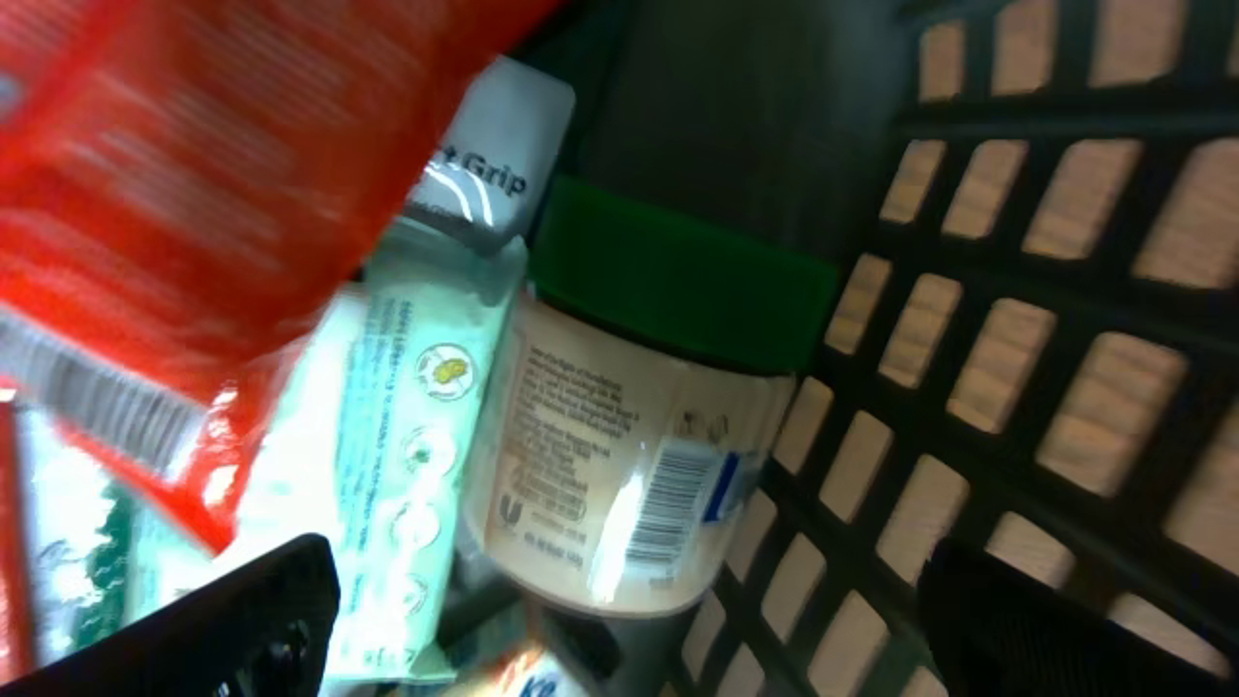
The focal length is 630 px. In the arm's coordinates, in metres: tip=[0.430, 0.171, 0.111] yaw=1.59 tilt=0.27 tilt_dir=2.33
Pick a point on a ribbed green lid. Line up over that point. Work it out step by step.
Ribbed green lid: at (643, 270)
Where the gripper would land: (591, 488)
Offset right in the picture ~ 0.011 m
Offset up in the picture ~ 0.042 m
Picture right, in the arm's axes = (cos(yaw), sin(yaw)) = (cos(1.59), sin(1.59)) = (-0.019, 1.000)
Picture up, in the arm's axes = (-sin(yaw), cos(yaw)) = (-1.000, -0.019)
Move = offset right * picture right + offset up * picture up = 0.011 * (-0.019, 1.000) + 0.042 * (-1.000, -0.019) = (-0.042, 0.010) m
Target = tip + move = (0.430, 0.171) + (-0.042, 0.010) = (0.388, 0.181) m
Length of the move = sqrt((-0.042)**2 + 0.010**2) = 0.043 m
Lined up before moving (within 0.02 m)? 0.043 >= 0.02, so no
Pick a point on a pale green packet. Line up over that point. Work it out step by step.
Pale green packet: at (440, 289)
Where the gripper would land: (591, 488)
Offset right in the picture ~ -0.028 m
Offset up in the picture ~ 0.034 m
Picture right, in the arm's axes = (cos(yaw), sin(yaw)) = (cos(1.59), sin(1.59)) = (-0.019, 1.000)
Picture up, in the arm's axes = (-sin(yaw), cos(yaw)) = (-1.000, -0.019)
Move = offset right * picture right + offset up * picture up = -0.028 * (-0.019, 1.000) + 0.034 * (-1.000, -0.019) = (-0.033, -0.029) m
Target = tip + move = (0.430, 0.171) + (-0.033, -0.029) = (0.397, 0.142) m
Length of the move = sqrt((-0.033)**2 + (-0.029)**2) = 0.044 m
Lined up before moving (within 0.02 m)? 0.044 >= 0.02, so no
